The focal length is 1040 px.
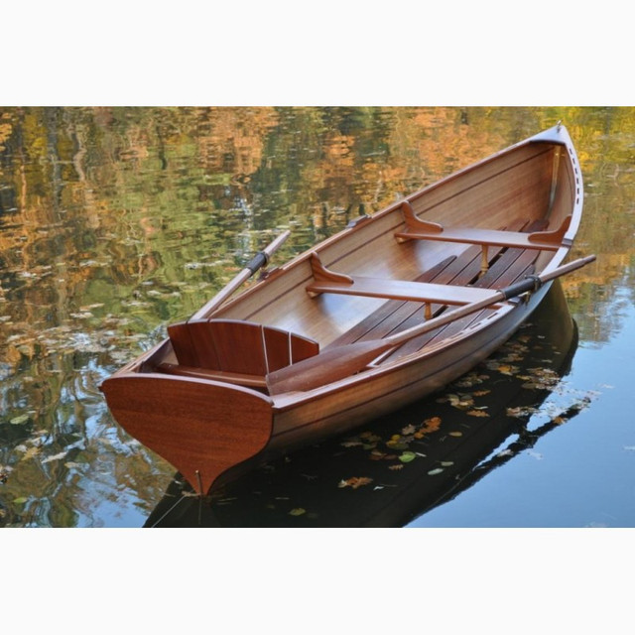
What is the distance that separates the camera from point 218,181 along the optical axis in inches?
412

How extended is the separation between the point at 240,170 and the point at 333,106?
3811 millimetres

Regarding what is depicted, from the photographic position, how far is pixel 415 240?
712 cm

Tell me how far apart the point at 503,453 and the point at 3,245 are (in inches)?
201

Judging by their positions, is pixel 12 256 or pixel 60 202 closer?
pixel 12 256

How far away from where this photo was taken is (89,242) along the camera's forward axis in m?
8.62

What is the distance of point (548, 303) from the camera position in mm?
6977

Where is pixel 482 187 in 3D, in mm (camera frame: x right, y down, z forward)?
(1243, -982, 7816)

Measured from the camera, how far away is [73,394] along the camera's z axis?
5.72 metres

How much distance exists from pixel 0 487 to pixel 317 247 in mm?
2378

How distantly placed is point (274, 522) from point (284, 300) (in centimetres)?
171

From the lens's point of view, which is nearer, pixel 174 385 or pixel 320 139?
pixel 174 385

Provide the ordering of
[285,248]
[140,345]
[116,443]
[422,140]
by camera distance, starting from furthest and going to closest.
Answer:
[422,140]
[285,248]
[140,345]
[116,443]

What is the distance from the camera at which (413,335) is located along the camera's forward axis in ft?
16.7

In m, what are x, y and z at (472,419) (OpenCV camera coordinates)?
(0.80, 0.52, 5.34)

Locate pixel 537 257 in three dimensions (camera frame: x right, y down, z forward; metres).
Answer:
(1.52, -0.42, 7.20)

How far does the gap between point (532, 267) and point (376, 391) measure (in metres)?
2.51

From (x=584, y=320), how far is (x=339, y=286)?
171 cm

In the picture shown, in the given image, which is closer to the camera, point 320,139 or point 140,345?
point 140,345

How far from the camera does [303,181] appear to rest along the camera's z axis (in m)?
10.3

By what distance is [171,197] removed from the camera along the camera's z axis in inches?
390

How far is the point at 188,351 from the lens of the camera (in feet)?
16.2

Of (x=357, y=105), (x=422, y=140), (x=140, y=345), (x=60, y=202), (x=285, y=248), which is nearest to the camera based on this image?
(x=140, y=345)
